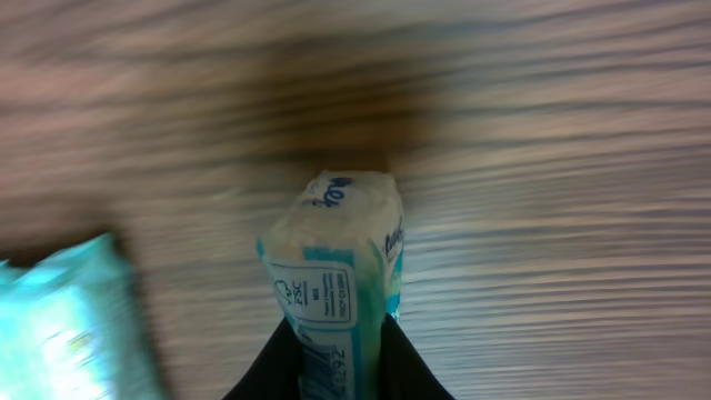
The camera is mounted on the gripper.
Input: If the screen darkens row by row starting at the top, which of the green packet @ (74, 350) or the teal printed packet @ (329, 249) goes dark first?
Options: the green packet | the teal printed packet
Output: the teal printed packet
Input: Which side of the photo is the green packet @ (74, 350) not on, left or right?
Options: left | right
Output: right
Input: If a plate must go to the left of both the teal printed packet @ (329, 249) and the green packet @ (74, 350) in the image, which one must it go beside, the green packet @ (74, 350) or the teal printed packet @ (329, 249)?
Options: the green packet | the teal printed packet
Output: the green packet
